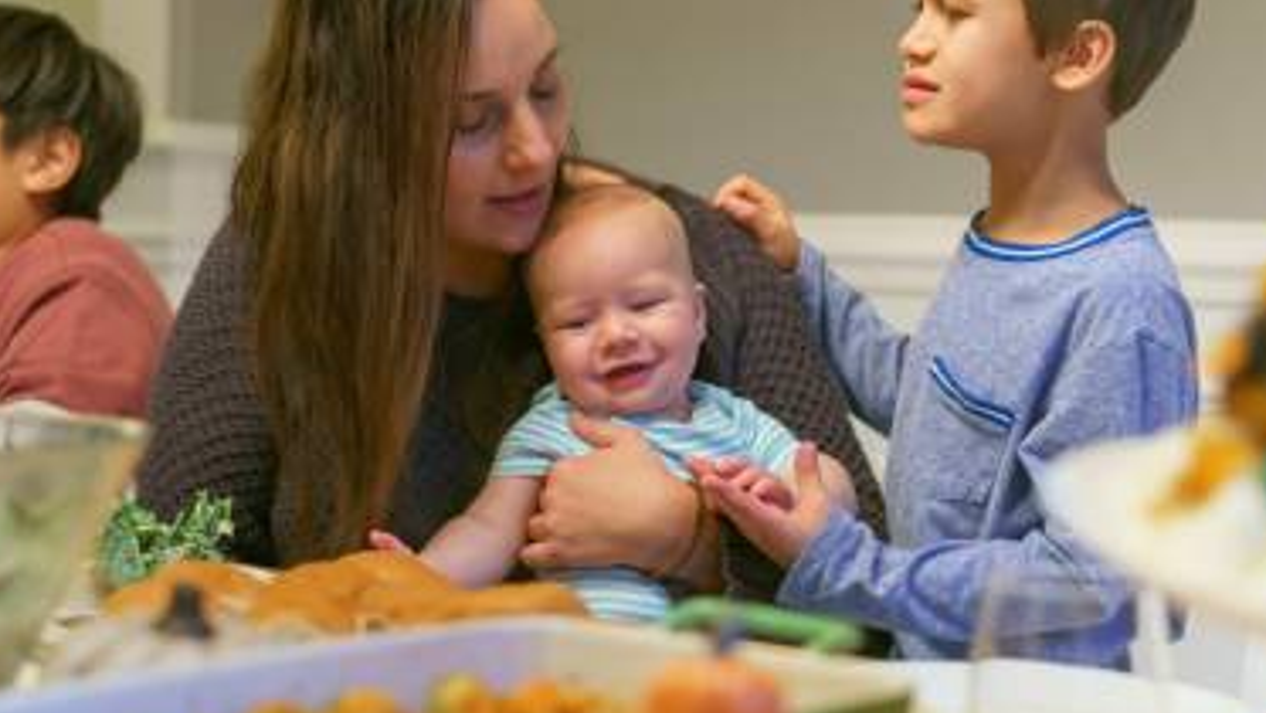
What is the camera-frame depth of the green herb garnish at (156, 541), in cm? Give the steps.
Edges: (98, 549), (233, 509)
Physical size across the view ≈ 10.3 cm
Size in pixels = √((233 − 98)² + (549 − 509)²) = 141 px
Focal length ≈ 2200 px
Distance from the camera = focal length × physical size / size in pixels = 2200 × 10.3 / 141 = 160.7 cm
